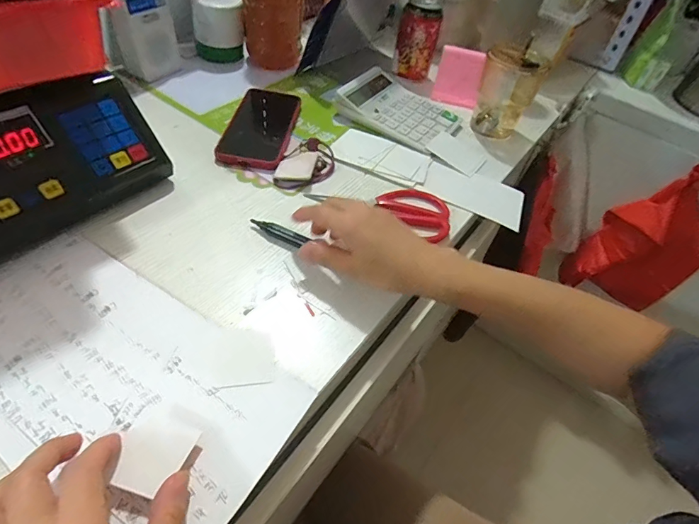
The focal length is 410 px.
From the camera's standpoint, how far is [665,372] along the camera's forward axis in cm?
30.4

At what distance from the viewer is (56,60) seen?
0.349 metres

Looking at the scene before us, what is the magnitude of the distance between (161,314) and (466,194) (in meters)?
0.364

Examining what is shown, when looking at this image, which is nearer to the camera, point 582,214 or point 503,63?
point 503,63

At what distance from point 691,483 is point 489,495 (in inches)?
37.28

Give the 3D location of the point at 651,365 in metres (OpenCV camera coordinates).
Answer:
(0.230, 0.079, 0.316)

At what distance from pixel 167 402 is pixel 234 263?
142 mm

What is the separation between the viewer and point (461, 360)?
1.060 m

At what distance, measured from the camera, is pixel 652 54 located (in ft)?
2.451

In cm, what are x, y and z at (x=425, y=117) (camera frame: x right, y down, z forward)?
(11.0, -20.8, 59.5)

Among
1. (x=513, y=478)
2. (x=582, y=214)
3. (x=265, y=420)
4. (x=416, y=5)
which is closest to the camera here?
(x=265, y=420)

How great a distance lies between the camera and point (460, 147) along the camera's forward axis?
57.2 centimetres

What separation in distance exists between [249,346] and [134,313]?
0.337ft

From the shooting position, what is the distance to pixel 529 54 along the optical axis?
54.9 centimetres

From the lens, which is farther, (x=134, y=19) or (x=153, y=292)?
(x=134, y=19)

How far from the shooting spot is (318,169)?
0.501m

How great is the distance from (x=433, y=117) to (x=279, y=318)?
392 mm

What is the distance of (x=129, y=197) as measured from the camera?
430 millimetres

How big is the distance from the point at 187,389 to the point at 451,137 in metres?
0.460

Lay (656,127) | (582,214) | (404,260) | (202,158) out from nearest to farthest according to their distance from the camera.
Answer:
(404,260) → (202,158) → (656,127) → (582,214)

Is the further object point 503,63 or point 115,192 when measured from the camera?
point 503,63

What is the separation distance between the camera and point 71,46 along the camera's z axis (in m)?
0.349

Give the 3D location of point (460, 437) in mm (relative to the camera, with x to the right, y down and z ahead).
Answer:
(295, 467, 1101)
